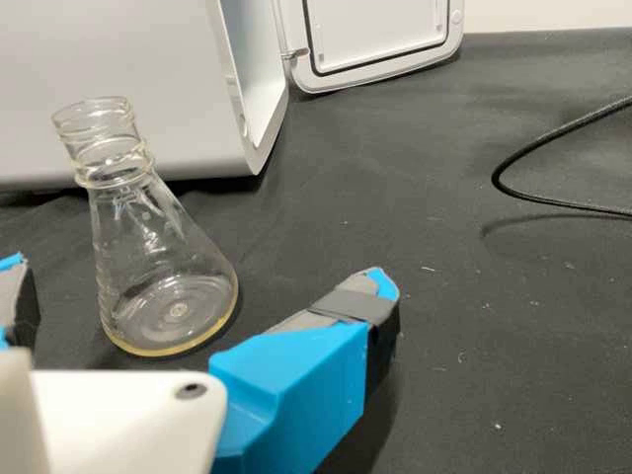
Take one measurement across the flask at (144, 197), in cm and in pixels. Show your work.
Real size ≈ 13.7 cm
Opposite edges: (120, 96), (181, 351)
Apparent size = √((181 − 120)² + (351 − 96)²) = 262 px
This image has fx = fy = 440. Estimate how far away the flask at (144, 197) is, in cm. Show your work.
Depth = focal length × real size ÷ apparent size = 440 × 13.7 ÷ 262 = 23.0 cm
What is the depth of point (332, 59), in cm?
59.4
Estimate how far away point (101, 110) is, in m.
0.211
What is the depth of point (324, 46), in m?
0.580
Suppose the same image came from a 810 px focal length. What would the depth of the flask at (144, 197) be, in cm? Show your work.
Depth = focal length × real size ÷ apparent size = 810 × 13.7 ÷ 262 = 42.4 cm
